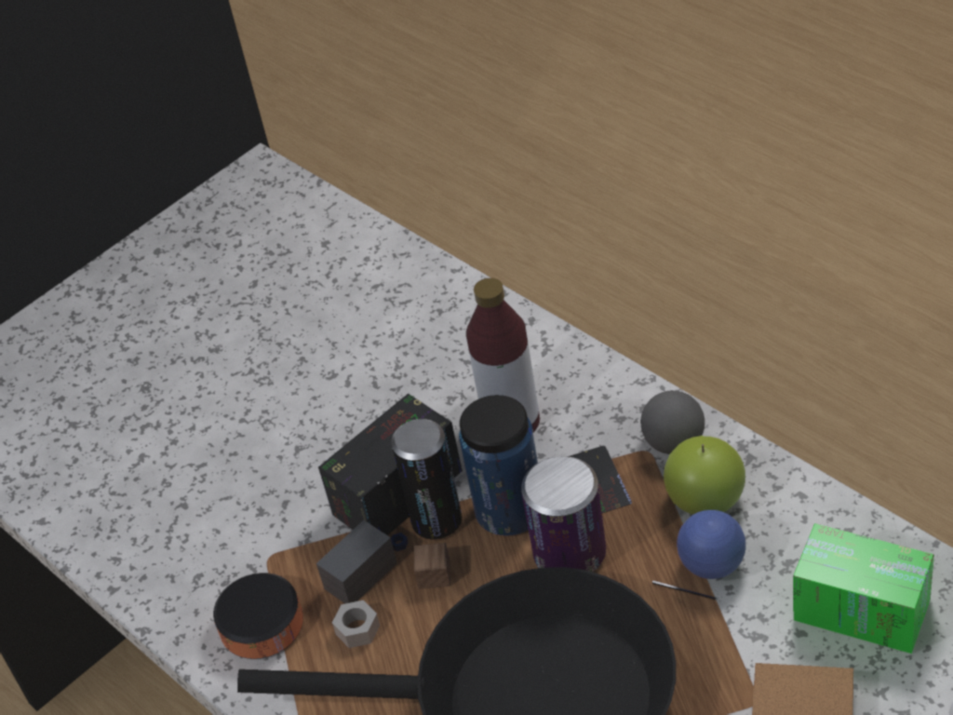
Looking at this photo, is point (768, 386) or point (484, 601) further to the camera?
point (768, 386)

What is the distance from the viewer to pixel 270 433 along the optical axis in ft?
6.42

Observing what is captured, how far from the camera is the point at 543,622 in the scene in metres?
1.73

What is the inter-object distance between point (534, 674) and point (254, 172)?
86.6 centimetres

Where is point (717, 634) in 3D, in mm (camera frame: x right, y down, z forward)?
(229, 264, 1699)

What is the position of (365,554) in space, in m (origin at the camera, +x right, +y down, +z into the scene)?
(-0.110, 0.195, 1.768)

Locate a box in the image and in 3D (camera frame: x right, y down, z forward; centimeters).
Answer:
(374, 470), at (-10.3, 11.4, 179.3)

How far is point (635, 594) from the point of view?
1688 millimetres

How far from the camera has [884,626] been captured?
1.64 metres

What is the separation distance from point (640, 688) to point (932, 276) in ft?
4.61

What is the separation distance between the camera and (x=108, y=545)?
73.91 inches

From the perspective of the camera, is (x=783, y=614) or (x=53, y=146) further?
(x=53, y=146)

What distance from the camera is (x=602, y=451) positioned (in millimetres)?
1876

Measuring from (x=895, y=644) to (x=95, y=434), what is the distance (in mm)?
901

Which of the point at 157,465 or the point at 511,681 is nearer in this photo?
the point at 511,681

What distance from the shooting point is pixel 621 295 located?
2930mm

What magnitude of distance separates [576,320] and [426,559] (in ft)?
3.89

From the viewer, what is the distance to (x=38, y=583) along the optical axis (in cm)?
239.1
